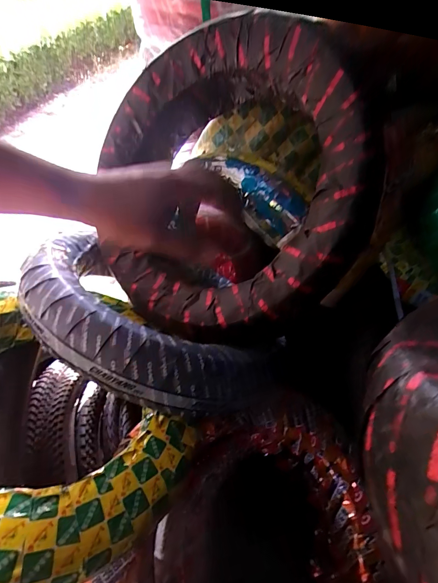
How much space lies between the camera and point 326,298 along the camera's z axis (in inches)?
15.18

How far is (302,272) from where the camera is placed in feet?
1.227

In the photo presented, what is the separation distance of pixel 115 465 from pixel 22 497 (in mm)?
83

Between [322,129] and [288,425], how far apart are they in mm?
433

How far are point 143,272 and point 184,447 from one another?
9.63 inches

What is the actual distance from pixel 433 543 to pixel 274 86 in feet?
1.543

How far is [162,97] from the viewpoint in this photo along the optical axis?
0.464 metres

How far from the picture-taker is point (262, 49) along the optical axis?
1.304 feet

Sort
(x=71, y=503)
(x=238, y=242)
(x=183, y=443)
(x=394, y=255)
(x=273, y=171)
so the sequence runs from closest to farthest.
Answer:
(x=71, y=503), (x=183, y=443), (x=273, y=171), (x=394, y=255), (x=238, y=242)

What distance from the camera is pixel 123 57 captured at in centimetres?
196.6

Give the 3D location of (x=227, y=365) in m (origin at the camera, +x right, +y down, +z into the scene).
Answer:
(0.010, 0.085, 0.376)

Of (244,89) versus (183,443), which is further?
(244,89)

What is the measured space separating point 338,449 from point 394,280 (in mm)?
323

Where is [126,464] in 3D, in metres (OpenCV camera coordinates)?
(-0.097, 0.182, 0.347)

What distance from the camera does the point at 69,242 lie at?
0.499 m

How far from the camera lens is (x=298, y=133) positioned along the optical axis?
54.9cm

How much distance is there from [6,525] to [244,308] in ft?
0.990

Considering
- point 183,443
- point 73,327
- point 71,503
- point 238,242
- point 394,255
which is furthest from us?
point 238,242

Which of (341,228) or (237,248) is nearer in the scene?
(341,228)

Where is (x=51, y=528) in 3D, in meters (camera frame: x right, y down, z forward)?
(-0.143, 0.202, 0.281)

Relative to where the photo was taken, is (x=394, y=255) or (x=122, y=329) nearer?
(x=122, y=329)

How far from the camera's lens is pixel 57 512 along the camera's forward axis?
0.954 ft

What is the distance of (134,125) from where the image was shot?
1.605ft
